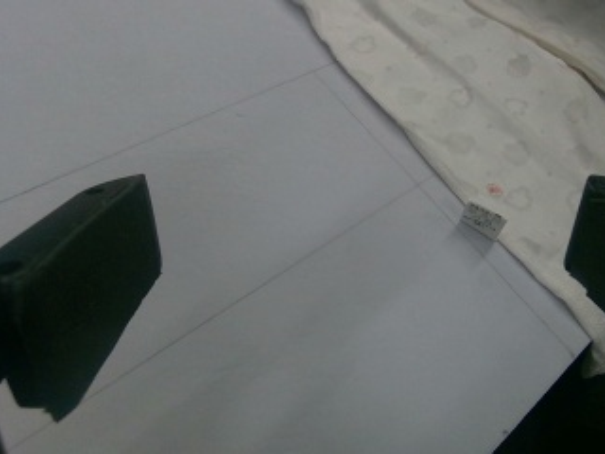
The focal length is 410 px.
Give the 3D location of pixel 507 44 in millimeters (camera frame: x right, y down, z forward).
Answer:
(135, -120, 259)

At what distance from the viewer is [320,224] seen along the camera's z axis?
0.193m

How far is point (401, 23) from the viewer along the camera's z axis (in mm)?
259

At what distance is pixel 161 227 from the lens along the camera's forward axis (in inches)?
7.29

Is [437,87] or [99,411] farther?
[437,87]

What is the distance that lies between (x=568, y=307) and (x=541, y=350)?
0.028 m

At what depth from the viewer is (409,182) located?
0.685 ft

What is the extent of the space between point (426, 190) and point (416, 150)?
1.00 inches

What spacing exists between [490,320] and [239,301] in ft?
0.364

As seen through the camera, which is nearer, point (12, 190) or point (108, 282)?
point (108, 282)

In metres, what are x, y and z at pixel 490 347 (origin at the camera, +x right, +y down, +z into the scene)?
(0.082, 0.052, 0.172)

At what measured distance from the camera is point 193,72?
0.229 metres

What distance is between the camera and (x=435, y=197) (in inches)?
8.09

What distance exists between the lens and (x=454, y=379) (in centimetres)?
16.4

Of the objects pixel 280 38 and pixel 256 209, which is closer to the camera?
pixel 256 209

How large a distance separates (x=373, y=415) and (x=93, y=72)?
215 millimetres

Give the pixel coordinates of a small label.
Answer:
(483, 220)

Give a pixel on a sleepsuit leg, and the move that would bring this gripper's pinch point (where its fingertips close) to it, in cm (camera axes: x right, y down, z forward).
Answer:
(484, 122), offset (9.2, -5.6, 12.2)

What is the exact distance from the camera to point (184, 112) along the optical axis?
21.6 cm
